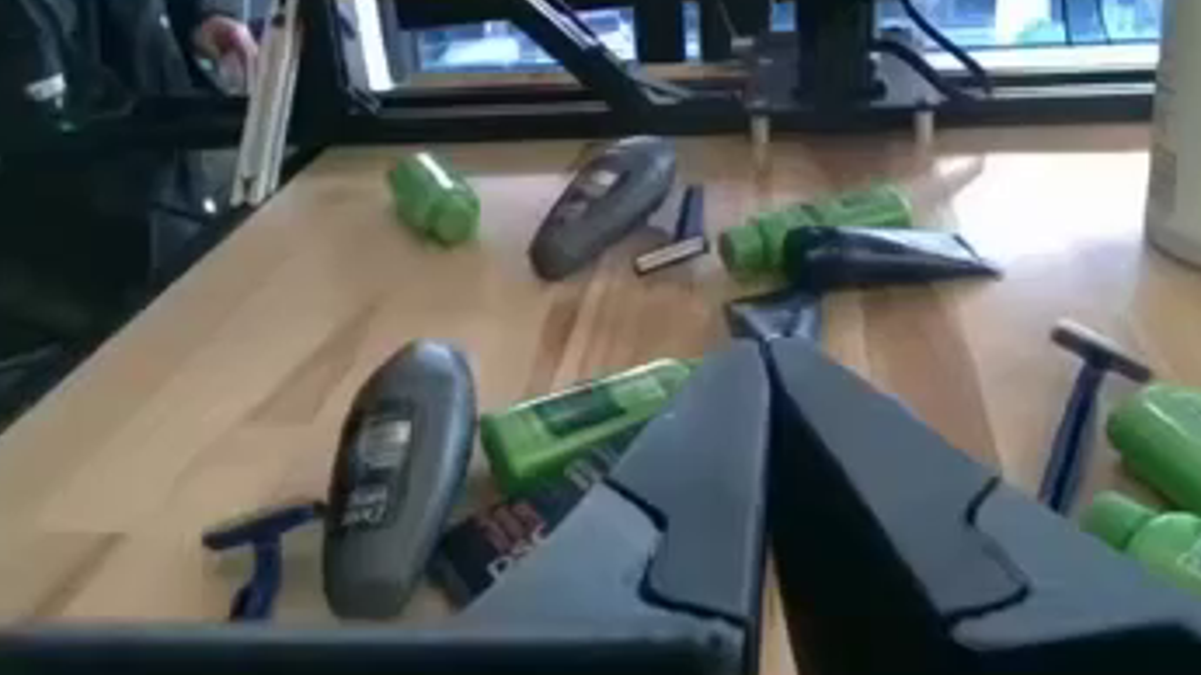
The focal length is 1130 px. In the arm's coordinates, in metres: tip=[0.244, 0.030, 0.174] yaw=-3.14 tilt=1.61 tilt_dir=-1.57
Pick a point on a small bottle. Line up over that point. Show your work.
Small bottle: at (1192, 551)
Where the gripper would land: below the picture
Offset right in the picture ≈ 0.123 m
Offset up in the picture ≈ 0.167 m
Picture right, in the arm's axes = (cos(yaw), sin(yaw)) = (cos(-3.14), sin(-3.14)) = (-1.000, -0.002)
Picture up, in the arm's axes = (-sin(yaw), cos(yaw)) = (0.002, -1.000)
Move = offset right · picture right + offset up · picture up = 0.123 · (-1.000, -0.002) + 0.167 · (0.002, -1.000) = (-0.123, -0.167) m
Target = tip + move = (0.244, 0.030) + (-0.123, -0.167) = (0.121, -0.137) m
Length of the move = √((-0.123)² + (-0.167)²) = 0.207 m
Lined up to begin with (within 0.02 m)? 0.207 ≥ 0.02, so no
